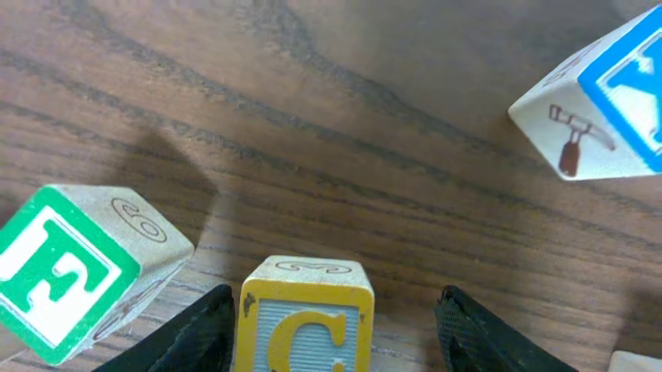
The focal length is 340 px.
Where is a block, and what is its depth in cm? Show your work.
Location: (306, 304)
Edges: (239, 314), (372, 314)
Apparent size = 372 − 239 = 133 px
True size ≈ 2.9 cm
Distance from the camera = focal length × true size ÷ apparent size = 340 × 2.9 ÷ 133 = 7.4 cm
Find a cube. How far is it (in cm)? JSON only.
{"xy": [587, 115], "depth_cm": 8.1}
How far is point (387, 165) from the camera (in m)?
0.11
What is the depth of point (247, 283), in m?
0.07
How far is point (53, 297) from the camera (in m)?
0.07
